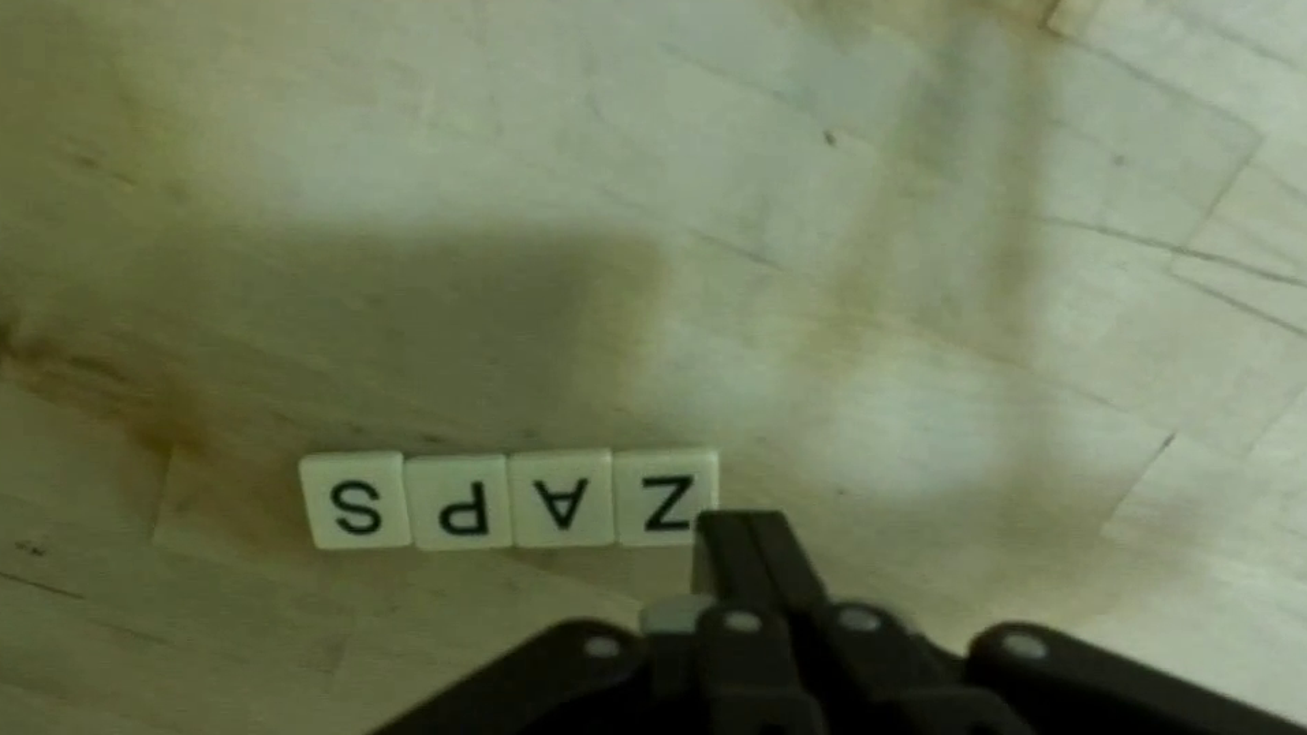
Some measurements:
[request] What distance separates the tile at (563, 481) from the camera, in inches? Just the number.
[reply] 7.2
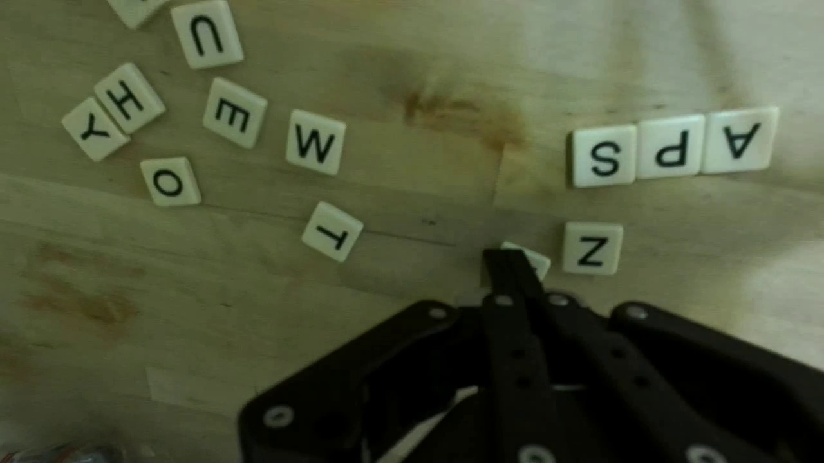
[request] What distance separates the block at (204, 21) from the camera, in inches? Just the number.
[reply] 5.9
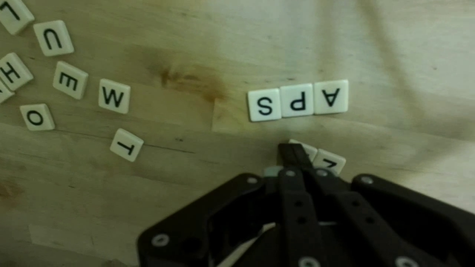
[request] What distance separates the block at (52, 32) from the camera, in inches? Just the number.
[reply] 6.3
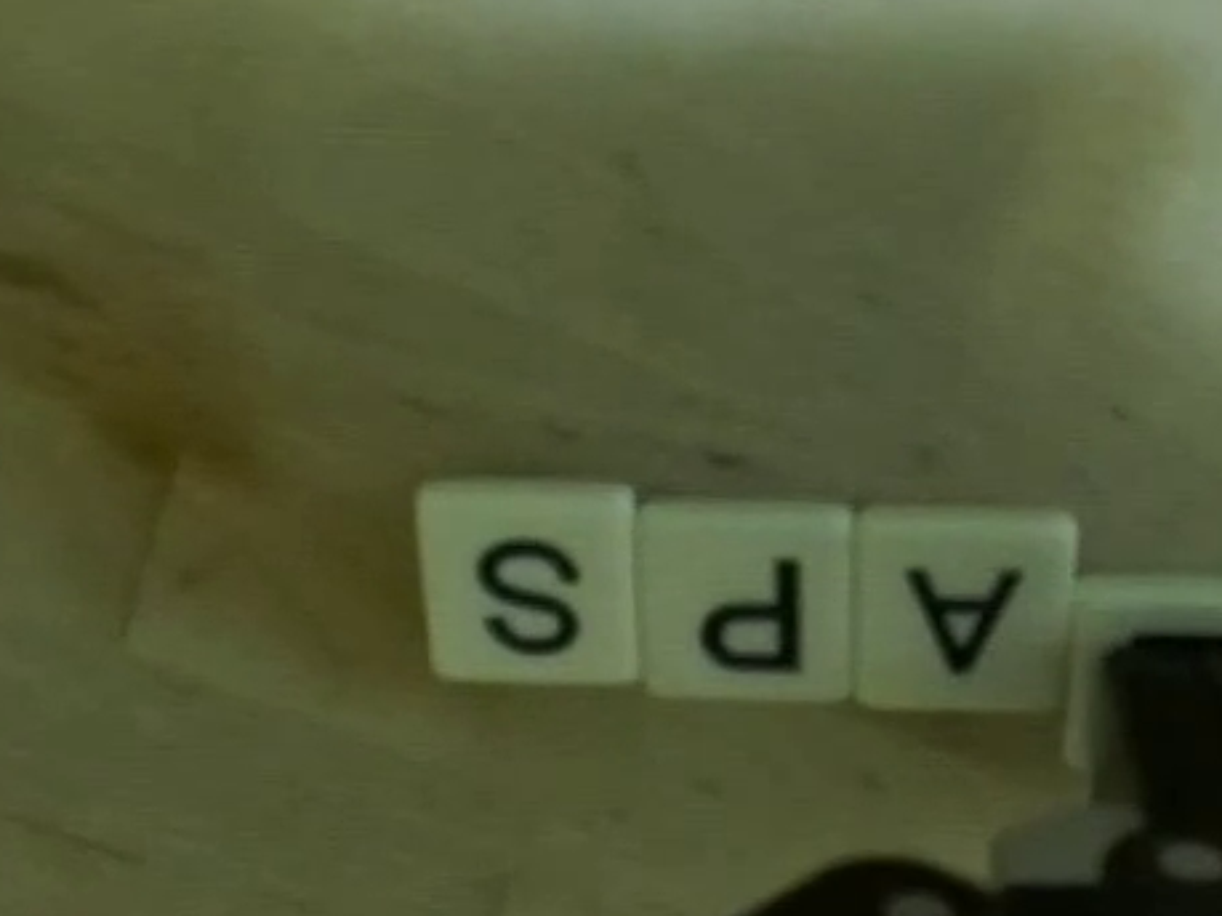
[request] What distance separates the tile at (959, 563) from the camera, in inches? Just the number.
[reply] 6.6
